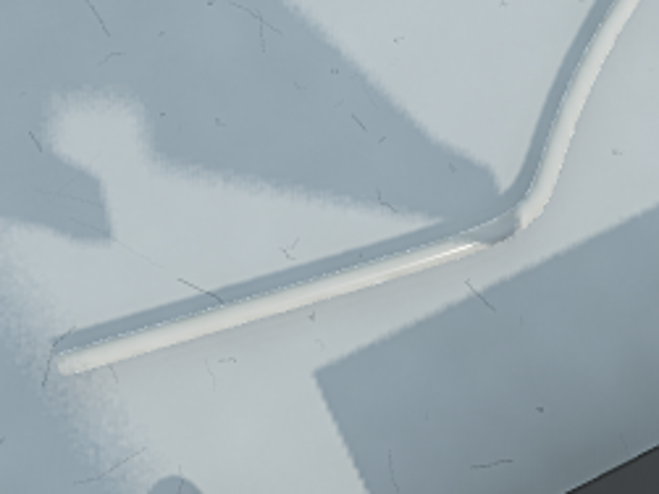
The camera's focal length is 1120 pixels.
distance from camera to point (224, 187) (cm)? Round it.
Around 27 cm.
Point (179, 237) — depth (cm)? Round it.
Somewhere near 27 cm.
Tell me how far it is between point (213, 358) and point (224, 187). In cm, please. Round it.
Somewhere around 4 cm.
